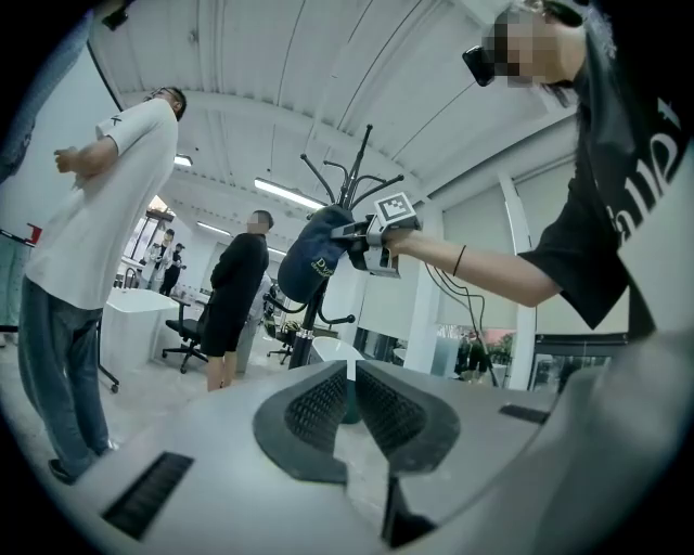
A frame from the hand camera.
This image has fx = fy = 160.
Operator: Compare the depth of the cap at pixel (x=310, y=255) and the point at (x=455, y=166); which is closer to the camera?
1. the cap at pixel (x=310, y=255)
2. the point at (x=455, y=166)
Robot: 1
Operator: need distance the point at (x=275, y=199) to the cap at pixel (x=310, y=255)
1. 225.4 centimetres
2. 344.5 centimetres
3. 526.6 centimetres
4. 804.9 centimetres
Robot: 2
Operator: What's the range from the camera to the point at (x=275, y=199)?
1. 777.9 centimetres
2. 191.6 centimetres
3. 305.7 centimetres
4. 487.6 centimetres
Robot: 3
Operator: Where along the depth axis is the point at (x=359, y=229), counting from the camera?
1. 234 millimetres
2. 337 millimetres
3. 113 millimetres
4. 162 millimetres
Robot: 2
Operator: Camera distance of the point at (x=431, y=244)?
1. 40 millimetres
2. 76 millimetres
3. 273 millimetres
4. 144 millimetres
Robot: 3
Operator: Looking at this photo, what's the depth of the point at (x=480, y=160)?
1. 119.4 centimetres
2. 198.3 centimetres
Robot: 1
